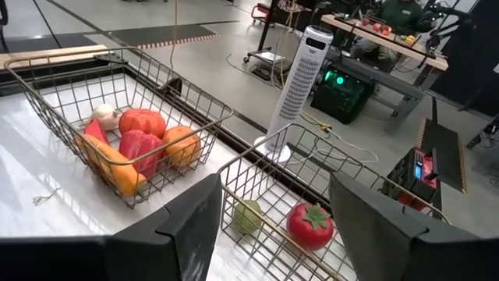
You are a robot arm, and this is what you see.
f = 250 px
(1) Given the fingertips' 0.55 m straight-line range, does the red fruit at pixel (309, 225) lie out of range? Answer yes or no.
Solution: no
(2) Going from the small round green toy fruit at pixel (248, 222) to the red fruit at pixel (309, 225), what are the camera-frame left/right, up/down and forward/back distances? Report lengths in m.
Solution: right: 0.090 m, down: 0.003 m and back: 0.010 m
